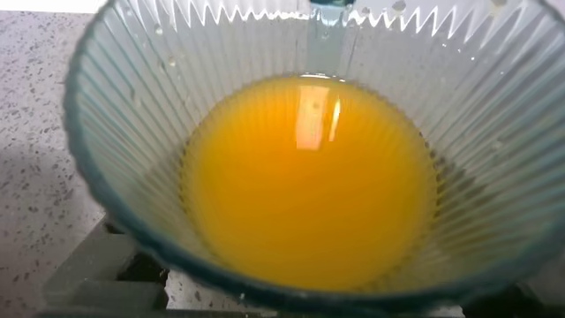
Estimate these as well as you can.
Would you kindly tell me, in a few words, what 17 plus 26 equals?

It equals 43.

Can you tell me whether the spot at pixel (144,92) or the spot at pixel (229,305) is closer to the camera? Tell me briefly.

That would be the spot at pixel (144,92).

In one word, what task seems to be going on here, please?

Pouring

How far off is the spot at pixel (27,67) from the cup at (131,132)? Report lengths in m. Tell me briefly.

About 0.178 metres apart.

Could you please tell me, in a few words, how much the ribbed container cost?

Sorry, the photo can't tell.

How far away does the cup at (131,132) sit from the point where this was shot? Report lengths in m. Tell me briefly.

0.095 metres or so.

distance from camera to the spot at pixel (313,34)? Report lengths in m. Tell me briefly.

0.137 metres from the camera.

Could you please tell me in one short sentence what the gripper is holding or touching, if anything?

The gripper appears to be holding a clear, ribbed glass container.

